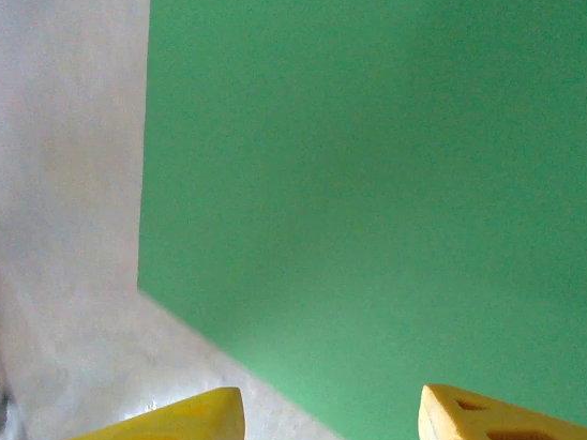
To bring the tool in line with the green sheet at column 406, row 191, nudge it right.
